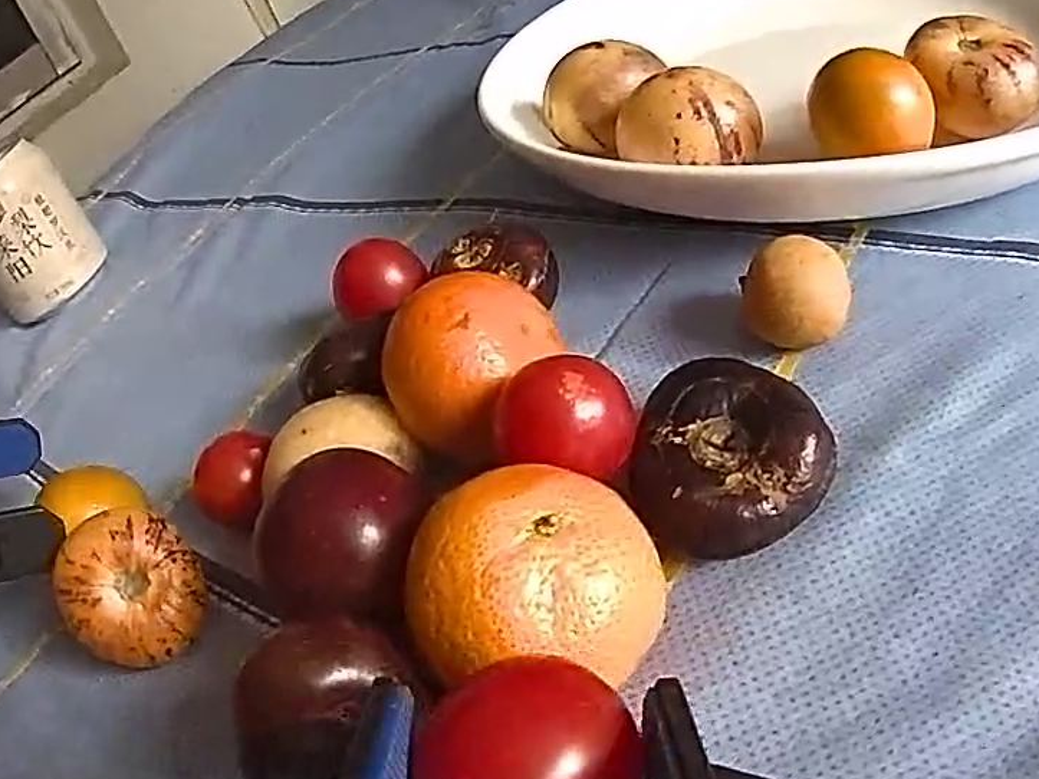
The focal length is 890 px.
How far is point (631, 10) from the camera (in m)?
0.359
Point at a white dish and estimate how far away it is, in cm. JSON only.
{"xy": [765, 3], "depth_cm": 35.4}
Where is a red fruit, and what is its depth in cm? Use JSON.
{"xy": [374, 276], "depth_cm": 25.4}
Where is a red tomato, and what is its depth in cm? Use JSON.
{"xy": [525, 762], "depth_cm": 9.9}
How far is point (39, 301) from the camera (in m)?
0.403
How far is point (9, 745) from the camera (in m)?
0.206
